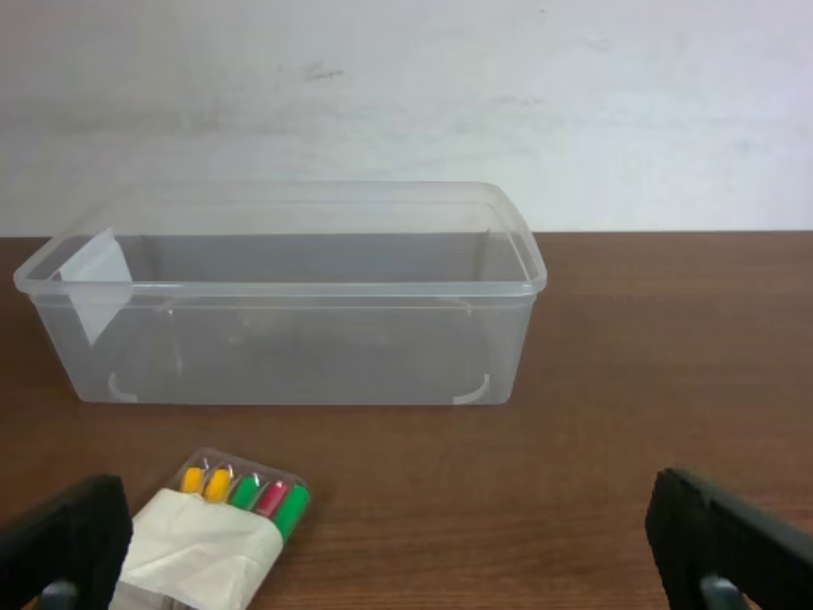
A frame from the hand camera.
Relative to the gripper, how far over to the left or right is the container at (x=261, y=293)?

75mm to the left.

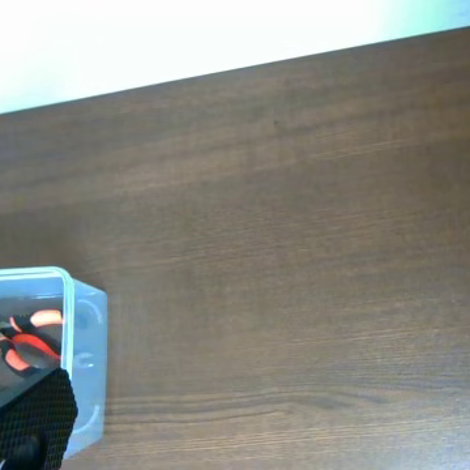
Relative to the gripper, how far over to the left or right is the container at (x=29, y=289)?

263mm to the left.

